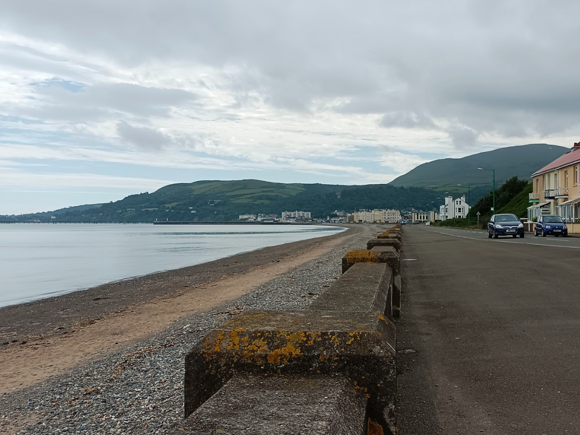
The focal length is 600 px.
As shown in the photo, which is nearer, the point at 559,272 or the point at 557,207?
the point at 559,272

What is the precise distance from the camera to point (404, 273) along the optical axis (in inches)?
533

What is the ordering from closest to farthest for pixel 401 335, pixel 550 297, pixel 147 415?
1. pixel 147 415
2. pixel 401 335
3. pixel 550 297

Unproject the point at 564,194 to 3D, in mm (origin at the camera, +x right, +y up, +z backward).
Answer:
(25496, 2101, -53324)

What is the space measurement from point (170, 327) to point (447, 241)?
975 inches

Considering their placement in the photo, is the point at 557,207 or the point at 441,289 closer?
the point at 441,289

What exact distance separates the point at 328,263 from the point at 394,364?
17.1 metres

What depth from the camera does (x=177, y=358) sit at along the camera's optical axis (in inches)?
241

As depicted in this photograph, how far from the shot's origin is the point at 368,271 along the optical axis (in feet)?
21.7

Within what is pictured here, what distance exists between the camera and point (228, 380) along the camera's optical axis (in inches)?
111

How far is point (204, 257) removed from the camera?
37785 mm

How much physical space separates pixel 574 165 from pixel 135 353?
5244cm

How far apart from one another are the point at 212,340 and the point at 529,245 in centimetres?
2152

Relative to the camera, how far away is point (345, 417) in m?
2.41

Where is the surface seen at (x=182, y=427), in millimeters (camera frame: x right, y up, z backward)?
(-387, -768, -2218)

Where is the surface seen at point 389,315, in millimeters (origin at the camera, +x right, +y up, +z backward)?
(972, -947, -5717)

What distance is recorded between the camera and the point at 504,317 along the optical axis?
691cm

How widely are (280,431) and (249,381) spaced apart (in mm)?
626

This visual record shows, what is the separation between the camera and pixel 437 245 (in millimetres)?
26429

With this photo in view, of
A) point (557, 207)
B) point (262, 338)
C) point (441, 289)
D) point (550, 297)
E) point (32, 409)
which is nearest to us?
point (262, 338)

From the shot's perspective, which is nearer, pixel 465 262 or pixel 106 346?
pixel 106 346

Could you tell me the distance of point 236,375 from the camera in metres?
2.85

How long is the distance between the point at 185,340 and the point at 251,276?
1187 cm
